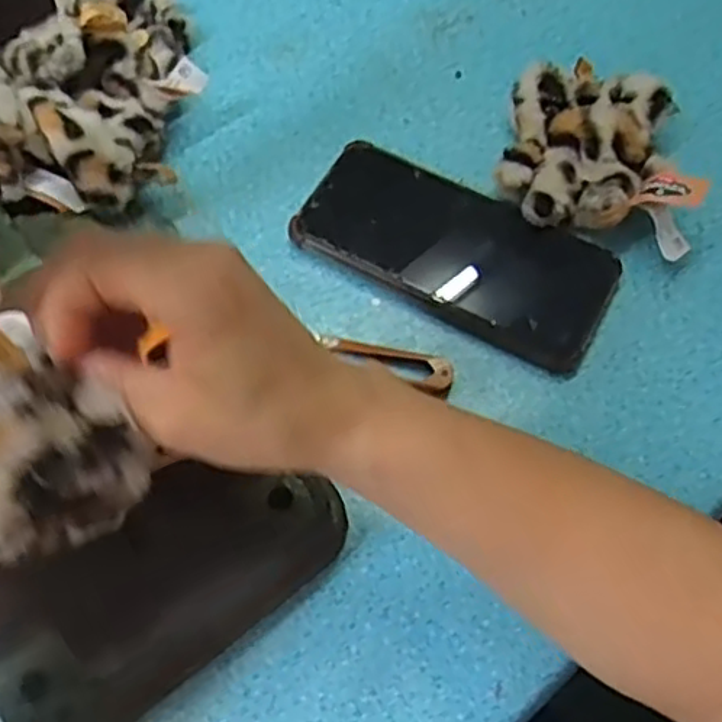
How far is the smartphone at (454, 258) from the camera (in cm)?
44.6
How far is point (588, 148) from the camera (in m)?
0.45
